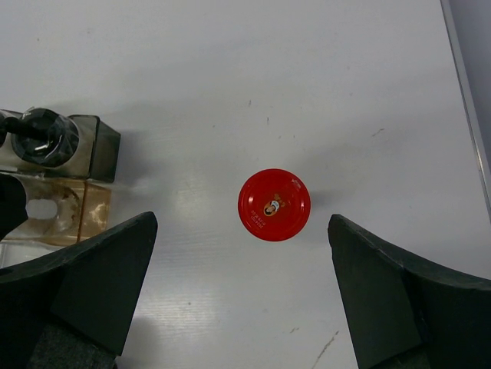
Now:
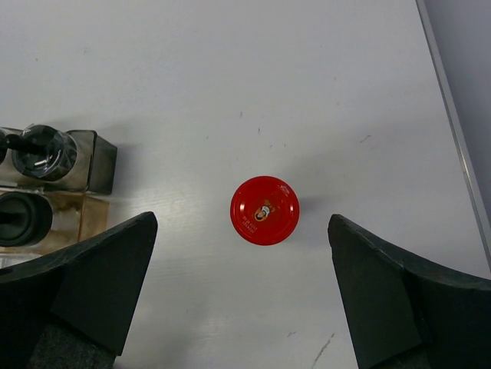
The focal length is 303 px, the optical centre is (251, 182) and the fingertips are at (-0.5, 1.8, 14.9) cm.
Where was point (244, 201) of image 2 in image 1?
[253, 194]
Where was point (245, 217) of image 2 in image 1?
[254, 212]
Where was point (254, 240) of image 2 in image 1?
[262, 235]
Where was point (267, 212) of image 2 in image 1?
[277, 206]
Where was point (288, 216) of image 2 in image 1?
[299, 212]
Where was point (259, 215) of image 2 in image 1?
[268, 210]
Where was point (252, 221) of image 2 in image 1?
[260, 216]
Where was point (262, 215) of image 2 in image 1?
[271, 210]
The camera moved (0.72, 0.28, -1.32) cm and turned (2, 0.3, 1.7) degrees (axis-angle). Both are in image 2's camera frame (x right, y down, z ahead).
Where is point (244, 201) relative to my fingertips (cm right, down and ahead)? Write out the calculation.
In image 1: (253, 194)
Lens distortion: small
Corrected for the turn = (253, 194) rotated by (-2, -0.3, -1.7) degrees = (252, 205)
Shift in x = 252 − 244 = 8 px, too small to triangulate
Depth ≈ 28.6 cm
Right of the camera = (x − centre x) × depth / focal length = (244 − 251) × 28.6 / 303 = -0.7 cm
Down from the camera = (y − centre y) × depth / focal length = (201 − 182) × 28.6 / 303 = 1.8 cm
Offset = (right, down, depth) − fingertips = (-0.7, 1.8, 28.6) − (-0.5, 1.8, 14.9) = (-0.2, 0.0, 13.7) cm
Between the fingers? no
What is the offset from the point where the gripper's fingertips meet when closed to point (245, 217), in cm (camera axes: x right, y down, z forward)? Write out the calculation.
In image 1: (254, 212)
Lens distortion: small
Corrected for the turn = (254, 212) rotated by (-2, -0.3, -1.7) degrees = (253, 223)
Shift in x = 253 − 245 = 8 px, too small to triangulate
Depth ≈ 28.4 cm
Right of the camera = (x − centre x) × depth / focal length = (245 − 251) × 28.4 / 303 = -0.6 cm
Down from the camera = (y − centre y) × depth / focal length = (217 − 182) × 28.4 / 303 = 3.3 cm
Offset = (right, down, depth) − fingertips = (-0.6, 3.3, 28.4) − (-0.5, 1.8, 14.9) = (-0.1, 1.5, 13.5) cm
Between the fingers? no
